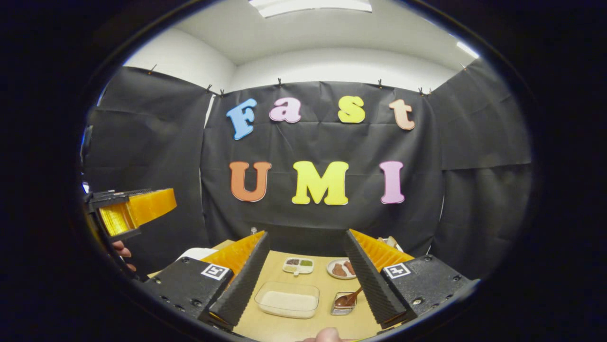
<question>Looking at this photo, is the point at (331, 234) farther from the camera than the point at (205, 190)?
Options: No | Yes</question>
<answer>No</answer>
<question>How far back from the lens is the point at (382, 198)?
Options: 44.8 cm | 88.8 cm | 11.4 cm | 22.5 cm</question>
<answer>88.8 cm</answer>
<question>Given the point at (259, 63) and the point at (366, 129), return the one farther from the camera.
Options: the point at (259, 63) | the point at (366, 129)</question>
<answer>the point at (259, 63)</answer>
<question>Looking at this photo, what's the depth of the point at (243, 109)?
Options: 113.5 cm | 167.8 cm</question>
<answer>113.5 cm</answer>
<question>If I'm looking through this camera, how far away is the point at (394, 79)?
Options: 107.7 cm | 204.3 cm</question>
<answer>107.7 cm</answer>
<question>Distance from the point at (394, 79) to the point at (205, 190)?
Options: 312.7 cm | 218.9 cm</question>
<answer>218.9 cm</answer>
